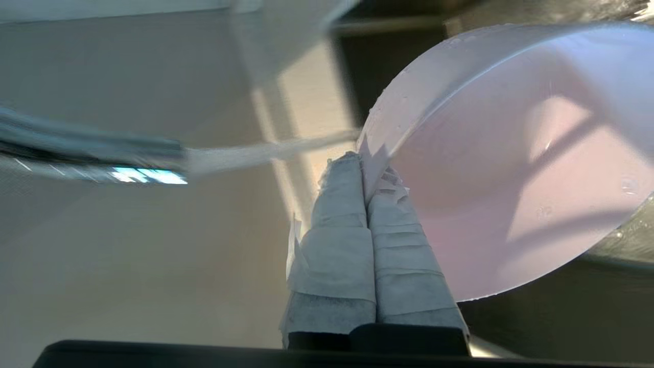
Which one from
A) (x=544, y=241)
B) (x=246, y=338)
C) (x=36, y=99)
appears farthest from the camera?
(x=246, y=338)

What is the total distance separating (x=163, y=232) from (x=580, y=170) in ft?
1.60

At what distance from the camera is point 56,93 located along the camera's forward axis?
1.313 ft

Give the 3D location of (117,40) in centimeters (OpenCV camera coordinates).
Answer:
(-28.1, -19.3, 43.2)

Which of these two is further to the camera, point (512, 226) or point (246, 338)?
point (246, 338)

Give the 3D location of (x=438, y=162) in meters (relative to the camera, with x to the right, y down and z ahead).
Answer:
(0.059, -0.013, 0.177)

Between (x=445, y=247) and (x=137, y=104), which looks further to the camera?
(x=137, y=104)

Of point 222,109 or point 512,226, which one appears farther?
point 222,109

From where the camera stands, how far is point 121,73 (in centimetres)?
43.7

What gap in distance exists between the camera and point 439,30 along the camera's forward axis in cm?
50.3

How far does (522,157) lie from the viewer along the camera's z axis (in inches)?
6.98

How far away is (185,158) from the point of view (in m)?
0.17

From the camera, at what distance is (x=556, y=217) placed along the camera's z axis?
176mm

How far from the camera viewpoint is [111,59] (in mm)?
429

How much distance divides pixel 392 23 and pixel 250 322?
0.51 metres

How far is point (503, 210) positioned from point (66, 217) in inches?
19.25

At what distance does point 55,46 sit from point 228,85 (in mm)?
218

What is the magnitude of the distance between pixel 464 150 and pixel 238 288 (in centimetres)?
46.3

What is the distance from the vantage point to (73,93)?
0.41 m

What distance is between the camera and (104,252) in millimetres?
435

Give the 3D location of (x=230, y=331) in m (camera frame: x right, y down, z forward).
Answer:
(-0.160, 0.235, 0.528)

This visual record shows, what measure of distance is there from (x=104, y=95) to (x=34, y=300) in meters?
0.27

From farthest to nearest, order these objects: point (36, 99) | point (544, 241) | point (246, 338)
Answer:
point (246, 338), point (36, 99), point (544, 241)
